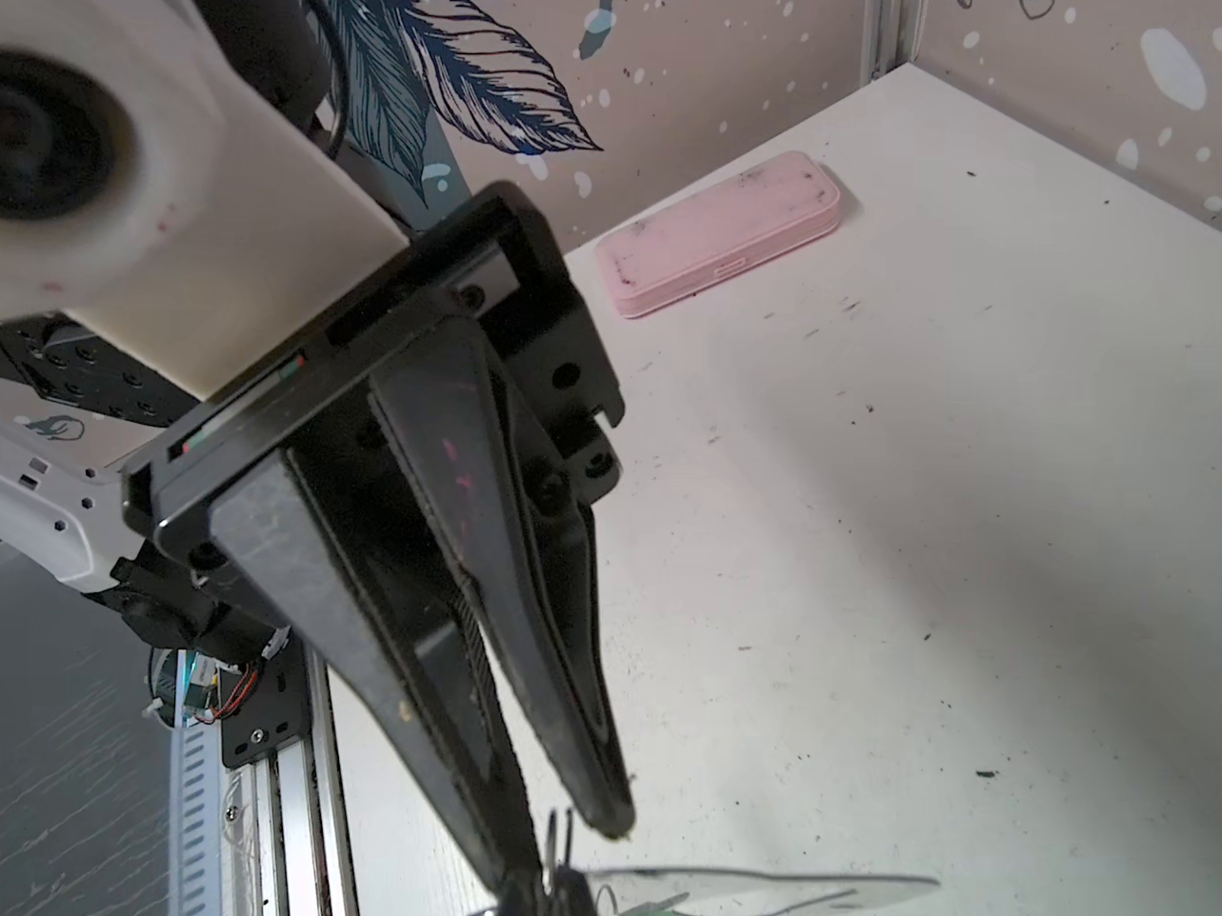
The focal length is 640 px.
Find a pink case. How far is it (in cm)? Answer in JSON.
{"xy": [769, 209], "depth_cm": 55.5}
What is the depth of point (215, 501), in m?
0.13
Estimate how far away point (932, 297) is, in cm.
49.2
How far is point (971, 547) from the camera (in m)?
0.40
